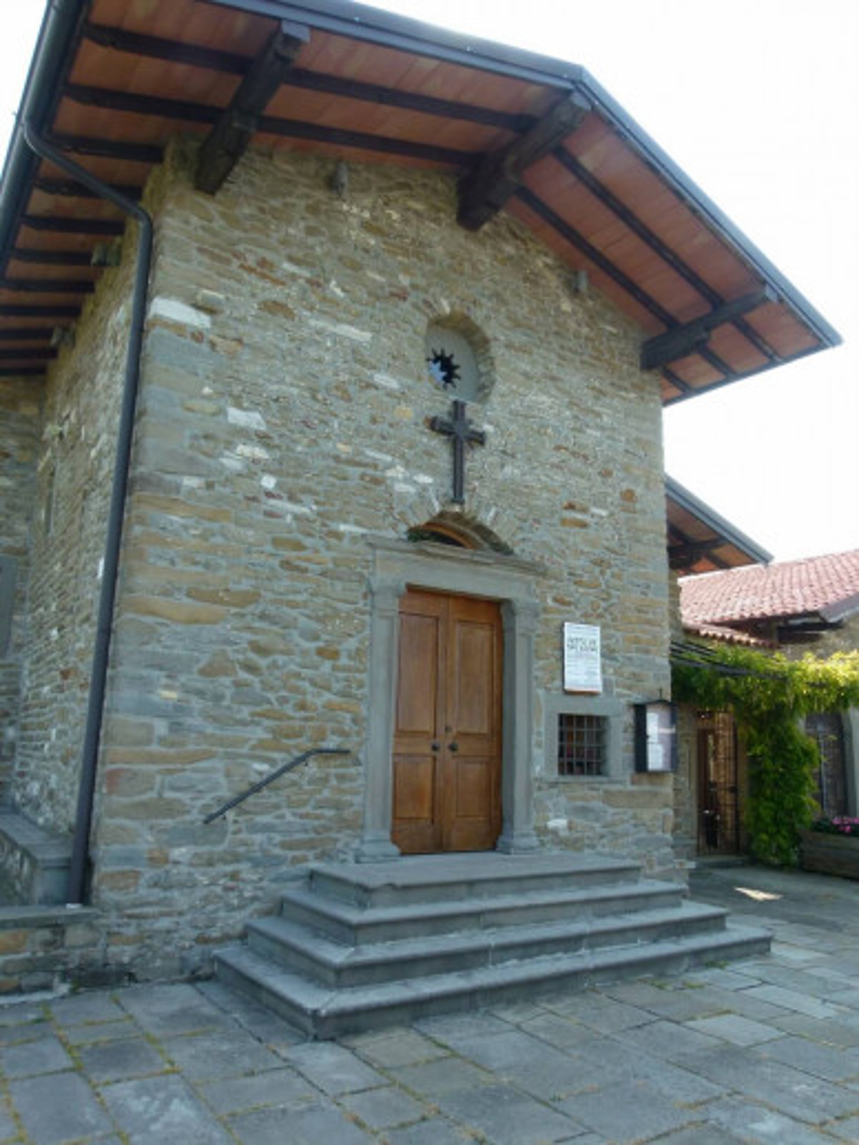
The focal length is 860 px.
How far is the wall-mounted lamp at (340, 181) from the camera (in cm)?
647.7
